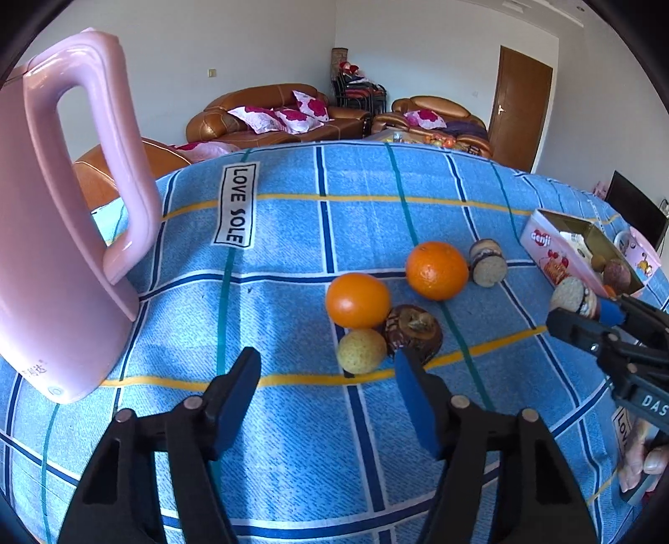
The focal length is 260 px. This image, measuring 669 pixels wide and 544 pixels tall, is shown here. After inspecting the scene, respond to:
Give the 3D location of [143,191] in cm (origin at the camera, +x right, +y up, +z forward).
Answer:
(-10.5, 5.4, 11.1)

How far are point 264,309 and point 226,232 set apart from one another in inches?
3.34

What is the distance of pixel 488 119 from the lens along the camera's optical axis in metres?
2.677

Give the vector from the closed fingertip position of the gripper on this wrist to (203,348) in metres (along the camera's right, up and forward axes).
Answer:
(-0.075, -0.003, 0.010)

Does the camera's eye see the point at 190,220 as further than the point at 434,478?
Yes

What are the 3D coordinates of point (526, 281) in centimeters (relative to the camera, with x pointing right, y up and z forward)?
(19.4, 0.5, 19.3)

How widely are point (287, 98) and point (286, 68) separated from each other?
62.9 centimetres

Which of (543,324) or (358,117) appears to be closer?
(543,324)

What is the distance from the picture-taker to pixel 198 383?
0.414 ft

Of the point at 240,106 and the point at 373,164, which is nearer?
the point at 373,164

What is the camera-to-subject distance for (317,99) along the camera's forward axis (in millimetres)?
2400

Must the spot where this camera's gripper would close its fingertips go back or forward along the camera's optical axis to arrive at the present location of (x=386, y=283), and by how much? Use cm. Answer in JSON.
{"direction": "forward", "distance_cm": 5.7}

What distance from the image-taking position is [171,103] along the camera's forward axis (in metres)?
1.426

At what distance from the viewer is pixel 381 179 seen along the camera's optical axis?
23.5 cm

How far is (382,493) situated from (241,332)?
0.120 meters

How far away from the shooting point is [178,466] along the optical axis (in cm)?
4.4

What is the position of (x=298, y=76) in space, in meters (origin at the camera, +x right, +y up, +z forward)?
(-0.374, 2.730, 2.497)

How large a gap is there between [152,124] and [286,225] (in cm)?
219.2

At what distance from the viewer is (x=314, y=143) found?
0.809ft

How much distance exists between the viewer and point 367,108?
296.8cm

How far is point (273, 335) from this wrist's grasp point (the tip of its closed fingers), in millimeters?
35

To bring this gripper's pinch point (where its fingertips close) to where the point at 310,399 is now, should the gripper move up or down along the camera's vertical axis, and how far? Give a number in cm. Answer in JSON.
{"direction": "down", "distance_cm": 2.3}

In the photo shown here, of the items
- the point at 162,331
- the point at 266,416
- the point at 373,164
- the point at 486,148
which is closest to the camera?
the point at 266,416

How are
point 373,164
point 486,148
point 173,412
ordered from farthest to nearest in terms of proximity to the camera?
point 486,148, point 373,164, point 173,412

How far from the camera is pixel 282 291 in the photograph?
0.173 metres

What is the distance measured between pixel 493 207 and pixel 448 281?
0.170 meters

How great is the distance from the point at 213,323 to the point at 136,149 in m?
0.117
